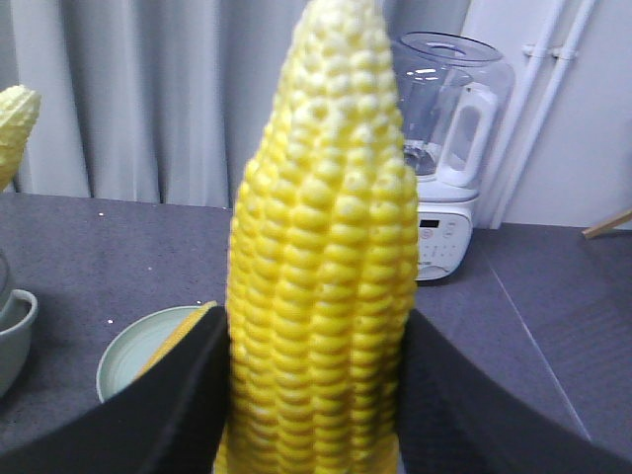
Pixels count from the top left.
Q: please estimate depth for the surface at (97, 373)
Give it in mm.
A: The range from the camera to the surface at (97, 373) is 606 mm.
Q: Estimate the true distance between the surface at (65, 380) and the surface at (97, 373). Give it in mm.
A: The segment joining the surface at (65, 380) and the surface at (97, 373) has a length of 35 mm.
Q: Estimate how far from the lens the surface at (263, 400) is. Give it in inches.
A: The camera is separated from the surface at (263, 400) by 3.0 in.
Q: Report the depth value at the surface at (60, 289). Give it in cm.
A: The estimated depth of the surface at (60, 289) from the camera is 71.4 cm.
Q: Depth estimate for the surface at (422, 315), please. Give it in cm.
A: Relative to the camera, the surface at (422, 315) sits at a depth of 10.7 cm.
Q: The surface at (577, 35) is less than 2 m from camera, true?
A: yes
